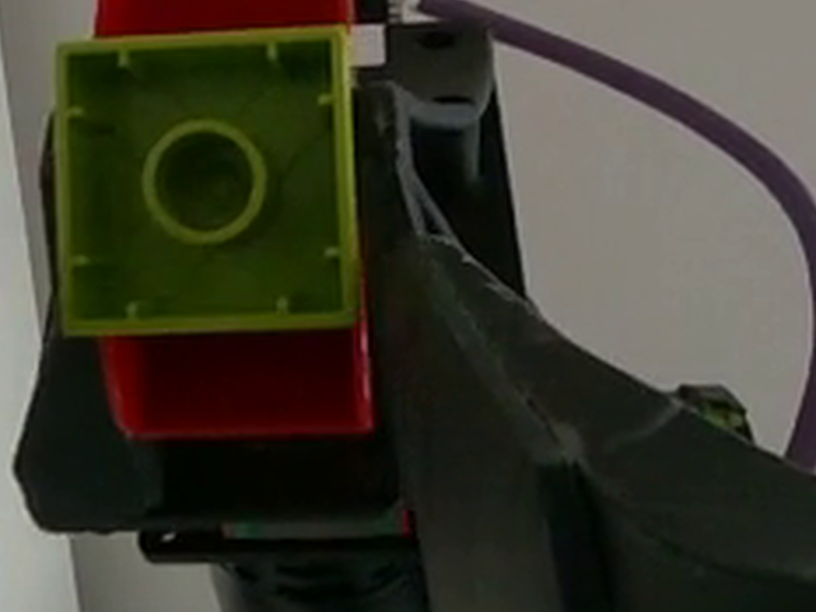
| width of the lime green brick at <208, 204> in scene | 1.3 inches |
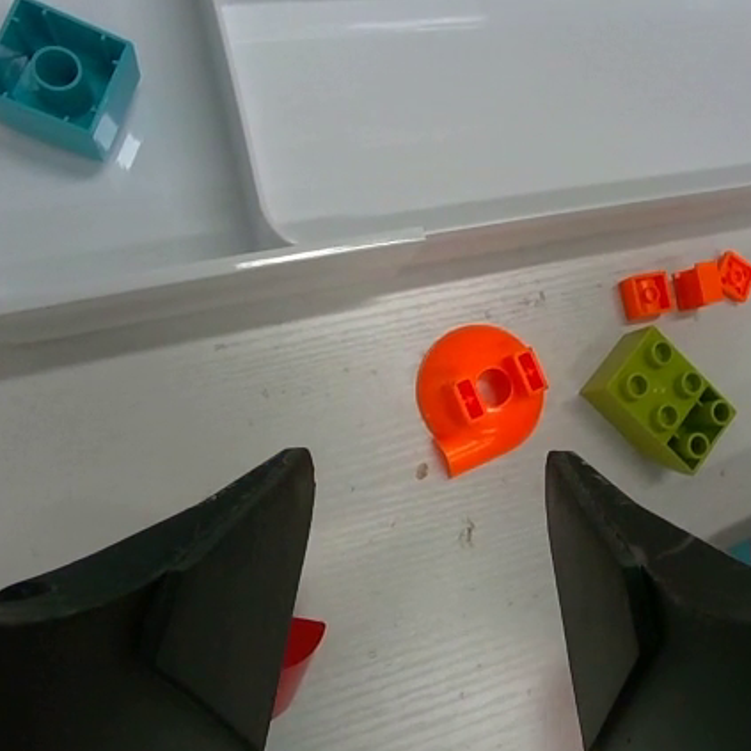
| width of the translucent orange round lego at <483, 384> in scene | 1.7 inches |
